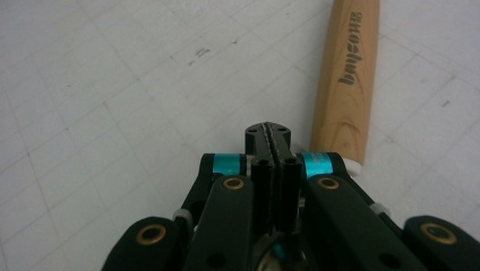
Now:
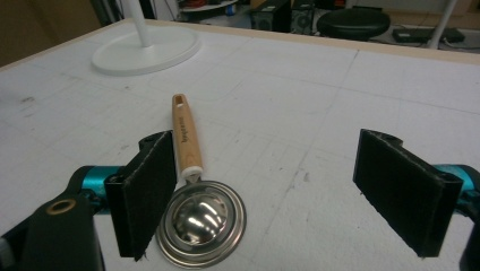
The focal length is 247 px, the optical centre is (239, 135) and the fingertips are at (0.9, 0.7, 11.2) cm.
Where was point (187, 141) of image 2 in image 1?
[352, 83]
